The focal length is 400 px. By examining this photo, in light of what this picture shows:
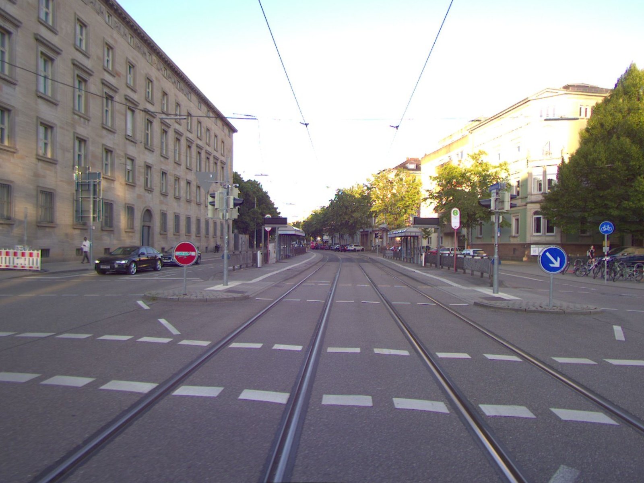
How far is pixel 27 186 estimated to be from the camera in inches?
934

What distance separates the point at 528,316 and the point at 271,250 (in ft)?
77.0

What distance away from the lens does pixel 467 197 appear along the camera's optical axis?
44.1 meters

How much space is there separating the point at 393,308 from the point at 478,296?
11.8 ft

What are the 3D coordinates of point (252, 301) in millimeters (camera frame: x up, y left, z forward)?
(-1502, 1806, 10218)

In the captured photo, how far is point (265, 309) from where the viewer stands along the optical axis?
902 cm

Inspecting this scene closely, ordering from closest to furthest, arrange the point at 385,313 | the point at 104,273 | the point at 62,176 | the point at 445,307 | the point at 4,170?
the point at 385,313 < the point at 445,307 < the point at 104,273 < the point at 4,170 < the point at 62,176

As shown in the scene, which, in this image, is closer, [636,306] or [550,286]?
[636,306]

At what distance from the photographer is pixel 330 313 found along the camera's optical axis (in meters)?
8.67

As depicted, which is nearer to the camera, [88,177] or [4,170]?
[4,170]

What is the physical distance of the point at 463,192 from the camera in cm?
4477

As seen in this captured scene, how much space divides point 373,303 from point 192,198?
145 ft

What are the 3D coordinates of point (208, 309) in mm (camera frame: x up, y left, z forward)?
(-1456, 2548, 8747)

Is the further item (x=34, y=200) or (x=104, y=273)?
(x=34, y=200)

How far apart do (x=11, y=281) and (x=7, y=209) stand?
384 inches

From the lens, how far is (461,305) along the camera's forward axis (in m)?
10.2

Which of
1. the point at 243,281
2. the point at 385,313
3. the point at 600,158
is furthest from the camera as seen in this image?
the point at 600,158

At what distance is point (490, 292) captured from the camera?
12.6 metres

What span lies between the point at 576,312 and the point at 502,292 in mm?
3559

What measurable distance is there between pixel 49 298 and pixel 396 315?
8978 mm

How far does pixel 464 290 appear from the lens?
13252 millimetres

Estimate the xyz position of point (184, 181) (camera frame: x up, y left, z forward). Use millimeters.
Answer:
(6987, 16751, 47741)

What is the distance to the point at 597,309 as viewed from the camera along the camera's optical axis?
9613mm
